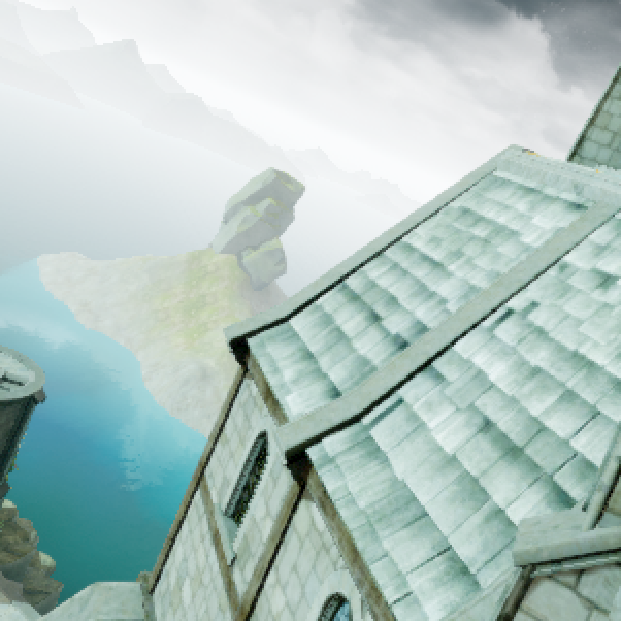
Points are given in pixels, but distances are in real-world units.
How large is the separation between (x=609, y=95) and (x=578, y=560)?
11167 millimetres

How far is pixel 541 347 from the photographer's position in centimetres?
949

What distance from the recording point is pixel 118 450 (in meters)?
74.7

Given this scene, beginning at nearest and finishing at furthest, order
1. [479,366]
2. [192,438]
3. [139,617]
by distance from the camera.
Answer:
1. [479,366]
2. [139,617]
3. [192,438]

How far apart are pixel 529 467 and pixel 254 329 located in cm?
695

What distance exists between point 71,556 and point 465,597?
62522 millimetres

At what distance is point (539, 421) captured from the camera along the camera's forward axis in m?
8.57

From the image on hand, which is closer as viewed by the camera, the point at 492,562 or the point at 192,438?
the point at 492,562

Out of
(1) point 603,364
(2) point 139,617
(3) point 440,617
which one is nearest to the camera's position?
(3) point 440,617

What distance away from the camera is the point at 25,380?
1625 inches

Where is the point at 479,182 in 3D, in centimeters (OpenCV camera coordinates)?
(380, -288, 1412)

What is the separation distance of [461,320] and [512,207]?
327 cm

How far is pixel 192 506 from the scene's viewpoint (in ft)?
49.1

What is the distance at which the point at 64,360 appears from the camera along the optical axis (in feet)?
284

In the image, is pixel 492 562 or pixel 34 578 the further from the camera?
pixel 34 578

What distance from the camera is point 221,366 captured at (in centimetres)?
8192

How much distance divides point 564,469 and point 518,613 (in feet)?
8.26

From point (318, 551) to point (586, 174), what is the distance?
7973 millimetres

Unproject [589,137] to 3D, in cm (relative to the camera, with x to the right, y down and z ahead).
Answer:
(623, -385, 1356)

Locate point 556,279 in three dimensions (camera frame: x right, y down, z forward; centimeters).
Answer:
(403, -52, 1038)

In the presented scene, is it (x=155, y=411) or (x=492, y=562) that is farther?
(x=155, y=411)

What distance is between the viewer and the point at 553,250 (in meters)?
10.9

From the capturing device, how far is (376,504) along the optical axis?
9.01 m
